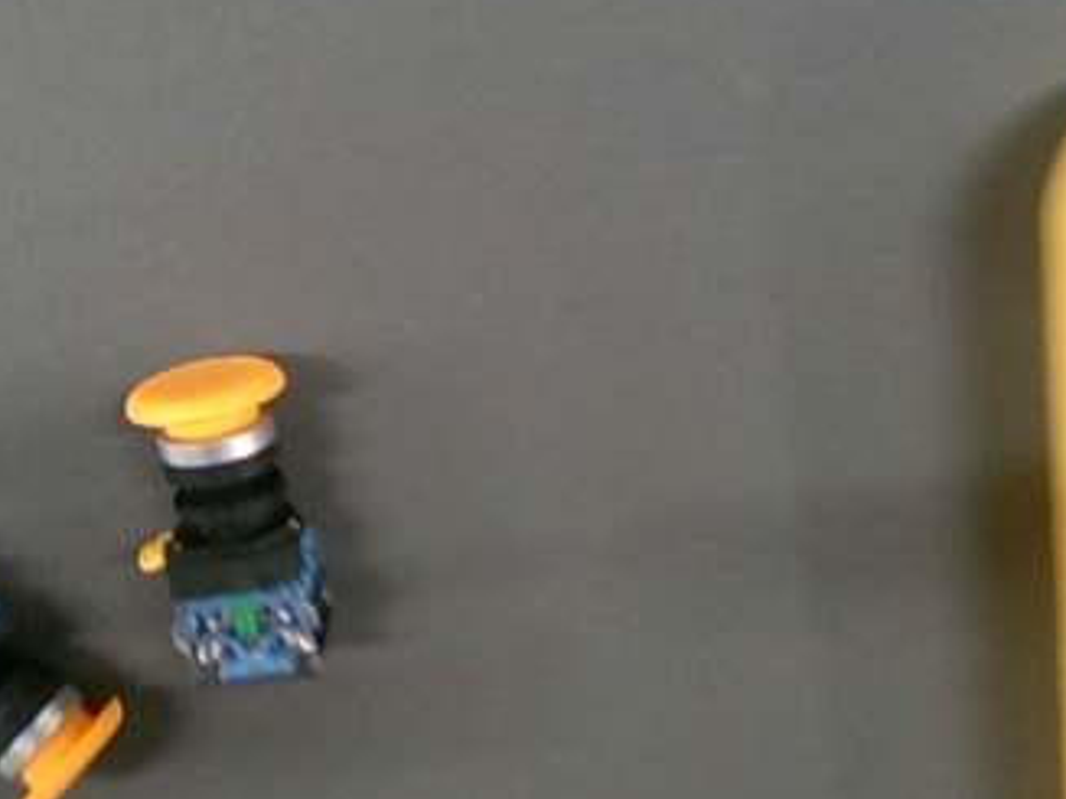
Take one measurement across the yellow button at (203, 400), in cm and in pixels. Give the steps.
True size ≈ 3.8 cm
Edge pixels: (129, 415), (286, 384)
Size in the image = √((286 − 129)² + (415 − 384)²) = 160 px
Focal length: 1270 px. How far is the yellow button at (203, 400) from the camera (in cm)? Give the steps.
Depth = focal length × true size ÷ size in the image = 1270 × 3.8 ÷ 160 = 30.2 cm
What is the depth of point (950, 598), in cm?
32.6
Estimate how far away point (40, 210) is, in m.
0.32
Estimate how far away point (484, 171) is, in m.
0.30
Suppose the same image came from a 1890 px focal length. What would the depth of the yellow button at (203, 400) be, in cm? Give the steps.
Depth = focal length × true size ÷ size in the image = 1890 × 3.8 ÷ 160 = 44.9 cm
